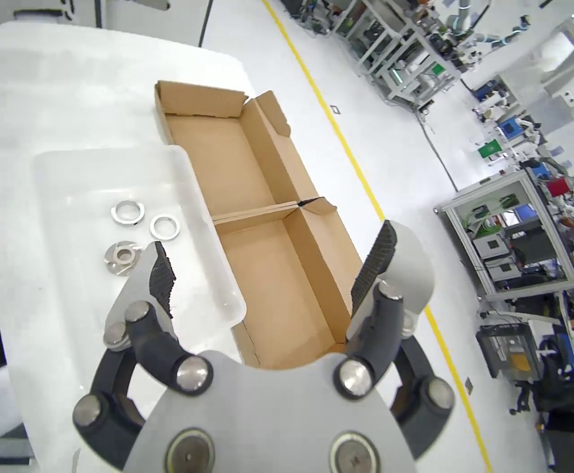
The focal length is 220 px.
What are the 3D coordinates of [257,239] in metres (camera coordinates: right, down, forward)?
(-0.044, 0.026, 0.473)

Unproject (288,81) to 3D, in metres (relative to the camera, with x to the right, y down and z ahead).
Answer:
(0.122, -1.457, 2.117)

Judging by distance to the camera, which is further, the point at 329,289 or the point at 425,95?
the point at 425,95

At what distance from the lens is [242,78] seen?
66.4cm

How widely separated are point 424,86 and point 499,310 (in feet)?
10.924

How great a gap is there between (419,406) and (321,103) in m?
2.618

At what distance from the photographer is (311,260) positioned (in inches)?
19.29

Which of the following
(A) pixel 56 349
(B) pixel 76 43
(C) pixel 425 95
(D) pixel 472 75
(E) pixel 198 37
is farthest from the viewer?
(D) pixel 472 75

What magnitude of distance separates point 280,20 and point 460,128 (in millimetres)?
4616

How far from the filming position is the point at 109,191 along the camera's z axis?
0.368 meters

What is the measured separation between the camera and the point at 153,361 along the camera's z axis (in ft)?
0.212

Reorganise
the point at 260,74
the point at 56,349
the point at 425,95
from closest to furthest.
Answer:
the point at 56,349 < the point at 260,74 < the point at 425,95

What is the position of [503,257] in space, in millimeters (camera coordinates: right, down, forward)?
(2465, 326, 2149)

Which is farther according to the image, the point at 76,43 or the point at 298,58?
the point at 298,58

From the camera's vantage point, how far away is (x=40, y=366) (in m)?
0.252

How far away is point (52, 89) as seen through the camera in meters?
0.386

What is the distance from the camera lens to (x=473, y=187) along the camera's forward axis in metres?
2.346

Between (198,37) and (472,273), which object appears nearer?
(198,37)

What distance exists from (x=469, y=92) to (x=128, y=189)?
7.814 m

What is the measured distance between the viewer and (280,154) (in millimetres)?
526

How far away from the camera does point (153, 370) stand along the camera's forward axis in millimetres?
63

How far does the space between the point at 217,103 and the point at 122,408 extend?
58.7 centimetres

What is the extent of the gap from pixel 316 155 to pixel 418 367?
1.963 meters
